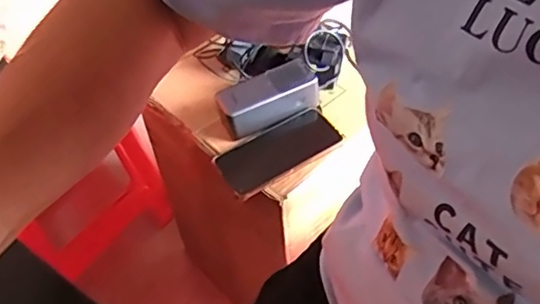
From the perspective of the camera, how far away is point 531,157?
0.780ft

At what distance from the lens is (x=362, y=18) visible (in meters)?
0.27

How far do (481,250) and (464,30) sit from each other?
107mm

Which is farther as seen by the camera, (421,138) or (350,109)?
(350,109)

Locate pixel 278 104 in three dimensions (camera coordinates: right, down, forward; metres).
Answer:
(0.012, -0.062, 0.710)

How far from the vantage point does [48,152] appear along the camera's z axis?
0.872 feet

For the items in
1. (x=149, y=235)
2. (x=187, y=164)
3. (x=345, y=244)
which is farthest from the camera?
(x=149, y=235)

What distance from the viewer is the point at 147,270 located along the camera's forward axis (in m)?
1.16

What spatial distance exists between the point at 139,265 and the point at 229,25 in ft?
2.98

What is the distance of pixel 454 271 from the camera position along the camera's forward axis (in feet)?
1.03

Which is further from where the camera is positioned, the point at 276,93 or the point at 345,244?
the point at 276,93

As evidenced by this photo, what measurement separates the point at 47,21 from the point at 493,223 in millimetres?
258

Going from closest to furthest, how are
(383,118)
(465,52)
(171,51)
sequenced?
(465,52) < (383,118) < (171,51)

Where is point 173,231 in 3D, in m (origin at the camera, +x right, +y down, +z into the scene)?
(-0.210, 0.173, 1.203)

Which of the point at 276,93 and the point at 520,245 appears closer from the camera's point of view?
the point at 520,245

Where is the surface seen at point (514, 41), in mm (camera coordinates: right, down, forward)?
(101, -45, 227)

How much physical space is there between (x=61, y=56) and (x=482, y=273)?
0.25 meters

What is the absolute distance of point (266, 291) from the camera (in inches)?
20.60

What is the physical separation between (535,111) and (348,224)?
20.6 centimetres

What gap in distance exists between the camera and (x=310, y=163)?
2.239 ft

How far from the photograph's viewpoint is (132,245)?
1158 millimetres

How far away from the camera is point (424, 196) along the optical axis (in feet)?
0.96

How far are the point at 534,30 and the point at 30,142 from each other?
0.23m
